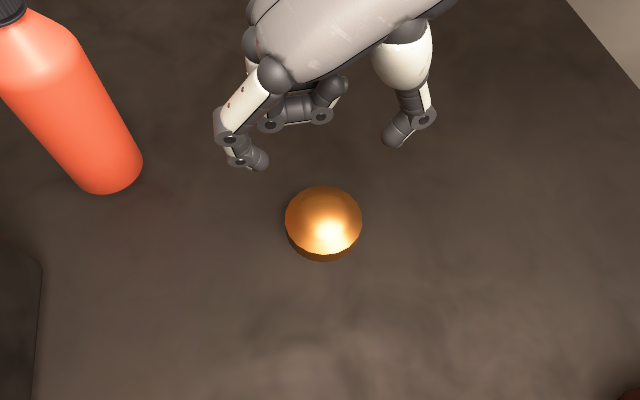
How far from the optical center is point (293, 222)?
0.29 m

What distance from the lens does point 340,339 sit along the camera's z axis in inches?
10.78

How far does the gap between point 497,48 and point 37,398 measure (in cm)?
46.9

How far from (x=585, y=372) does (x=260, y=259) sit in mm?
225

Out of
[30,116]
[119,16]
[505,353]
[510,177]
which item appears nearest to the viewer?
[30,116]

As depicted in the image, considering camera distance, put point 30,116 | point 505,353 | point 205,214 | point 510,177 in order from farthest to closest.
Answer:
1. point 510,177
2. point 205,214
3. point 505,353
4. point 30,116

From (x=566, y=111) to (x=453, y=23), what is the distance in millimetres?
145

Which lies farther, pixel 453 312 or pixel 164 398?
pixel 453 312

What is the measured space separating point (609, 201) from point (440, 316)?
0.17 metres

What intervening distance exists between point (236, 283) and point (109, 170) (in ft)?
0.40

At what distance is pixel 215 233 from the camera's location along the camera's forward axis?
309 mm

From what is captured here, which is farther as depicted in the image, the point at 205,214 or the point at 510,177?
the point at 510,177

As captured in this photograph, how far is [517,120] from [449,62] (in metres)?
0.09

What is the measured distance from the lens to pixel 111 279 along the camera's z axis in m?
0.29

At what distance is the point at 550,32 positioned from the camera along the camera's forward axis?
1.425ft

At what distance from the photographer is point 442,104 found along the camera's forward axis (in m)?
0.38

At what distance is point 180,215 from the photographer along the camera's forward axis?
1.033ft

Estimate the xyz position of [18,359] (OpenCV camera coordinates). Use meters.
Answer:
(-0.172, 0.091, 0.240)

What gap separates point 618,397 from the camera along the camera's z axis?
262 millimetres

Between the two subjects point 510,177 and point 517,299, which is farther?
point 510,177

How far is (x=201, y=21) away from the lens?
42.5 centimetres

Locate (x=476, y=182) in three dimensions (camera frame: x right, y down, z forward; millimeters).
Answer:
(126, -14, 338)

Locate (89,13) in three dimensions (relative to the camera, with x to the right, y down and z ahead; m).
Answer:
(-0.233, -0.189, 0.425)
